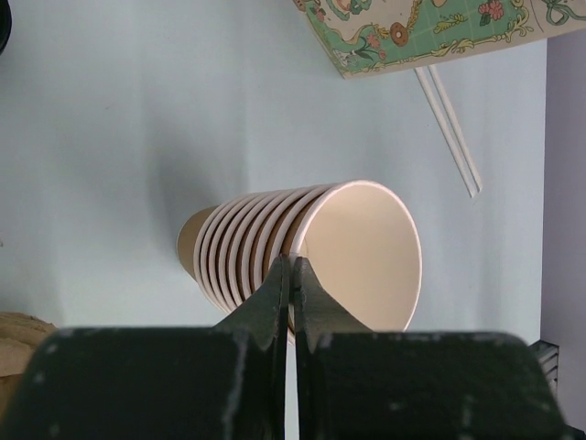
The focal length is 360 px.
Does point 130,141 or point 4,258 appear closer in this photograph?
point 4,258

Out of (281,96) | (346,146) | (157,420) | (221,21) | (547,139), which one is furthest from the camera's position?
(547,139)

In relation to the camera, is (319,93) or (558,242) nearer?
(319,93)

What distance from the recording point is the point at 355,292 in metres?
0.215

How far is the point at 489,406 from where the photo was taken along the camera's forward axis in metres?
0.031

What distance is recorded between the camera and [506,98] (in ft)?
2.026

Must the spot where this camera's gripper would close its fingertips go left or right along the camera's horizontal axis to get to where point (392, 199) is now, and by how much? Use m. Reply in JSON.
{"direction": "right", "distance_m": 0.051}

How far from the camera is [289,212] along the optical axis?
0.163 metres

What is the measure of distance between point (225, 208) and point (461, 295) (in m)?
0.475

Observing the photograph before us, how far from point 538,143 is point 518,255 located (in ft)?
0.738

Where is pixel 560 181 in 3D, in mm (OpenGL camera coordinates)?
(559, 88, -748)

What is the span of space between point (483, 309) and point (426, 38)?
1.658ft

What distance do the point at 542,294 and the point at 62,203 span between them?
92.5 centimetres

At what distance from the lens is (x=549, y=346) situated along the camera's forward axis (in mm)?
794

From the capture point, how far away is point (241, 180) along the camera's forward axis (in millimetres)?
344

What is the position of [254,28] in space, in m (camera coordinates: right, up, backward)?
(-0.041, 0.187, -0.343)

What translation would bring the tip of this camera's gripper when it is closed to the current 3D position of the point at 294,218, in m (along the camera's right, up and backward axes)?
(0.001, 0.020, -0.012)

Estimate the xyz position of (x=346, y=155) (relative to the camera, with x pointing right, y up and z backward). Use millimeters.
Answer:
(59, 79, -418)

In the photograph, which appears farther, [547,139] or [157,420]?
[547,139]

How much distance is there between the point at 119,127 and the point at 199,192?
82mm

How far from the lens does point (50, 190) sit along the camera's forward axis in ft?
0.850

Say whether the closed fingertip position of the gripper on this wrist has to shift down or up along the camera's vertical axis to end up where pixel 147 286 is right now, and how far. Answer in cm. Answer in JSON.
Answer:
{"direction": "down", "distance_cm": 3.6}

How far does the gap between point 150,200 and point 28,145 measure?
0.296 ft

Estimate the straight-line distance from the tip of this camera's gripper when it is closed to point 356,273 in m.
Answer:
0.079

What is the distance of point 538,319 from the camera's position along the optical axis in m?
0.746

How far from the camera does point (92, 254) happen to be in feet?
0.908

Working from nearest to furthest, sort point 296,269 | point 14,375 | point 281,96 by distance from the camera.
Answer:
1. point 296,269
2. point 14,375
3. point 281,96
